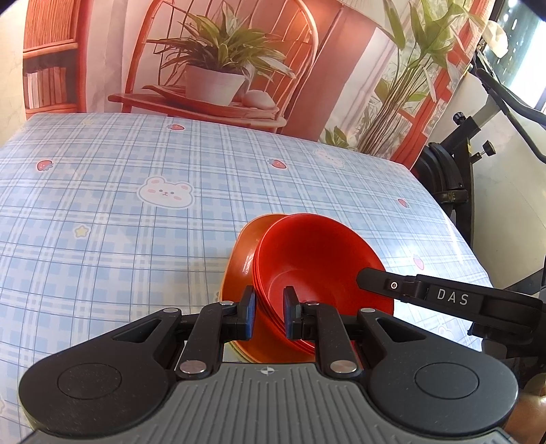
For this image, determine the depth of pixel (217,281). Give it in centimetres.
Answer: About 20.9 cm.
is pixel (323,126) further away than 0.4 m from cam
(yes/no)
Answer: Yes.
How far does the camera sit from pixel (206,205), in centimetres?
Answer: About 26.5 cm.
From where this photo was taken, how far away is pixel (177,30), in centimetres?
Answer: About 36.4 cm.
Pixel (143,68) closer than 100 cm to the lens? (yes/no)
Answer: Yes.
